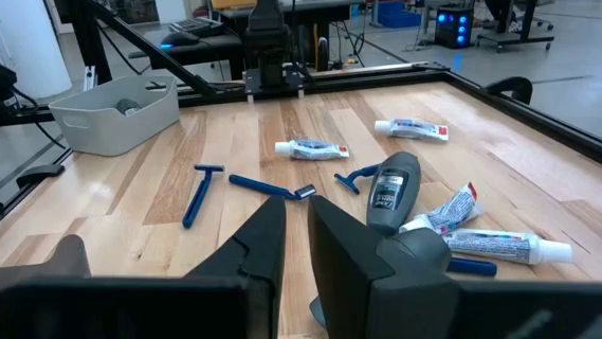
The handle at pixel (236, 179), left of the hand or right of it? Left, as far as I can tell.
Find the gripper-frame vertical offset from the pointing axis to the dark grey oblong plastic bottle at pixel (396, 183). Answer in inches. You'd move 3.7 inches down.
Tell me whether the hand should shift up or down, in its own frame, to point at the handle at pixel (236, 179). It's down in the gripper's frame.
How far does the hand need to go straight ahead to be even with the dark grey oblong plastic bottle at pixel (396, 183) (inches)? Roughly 8.2 inches.
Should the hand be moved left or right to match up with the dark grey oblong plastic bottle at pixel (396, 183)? My answer: right.
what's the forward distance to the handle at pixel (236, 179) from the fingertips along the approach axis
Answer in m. 0.302 metres from the fingertips.
